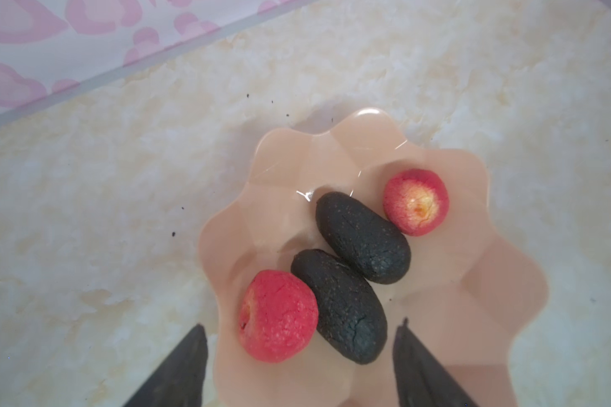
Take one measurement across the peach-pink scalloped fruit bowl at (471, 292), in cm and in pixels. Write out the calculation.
Actual size ≈ 24.6 cm
Opposite edges: (204, 270), (540, 270)
Size in the image = 540 - 204 = 336 px
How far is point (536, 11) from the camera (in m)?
0.39
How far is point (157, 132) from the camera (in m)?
0.32
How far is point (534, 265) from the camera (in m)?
0.20
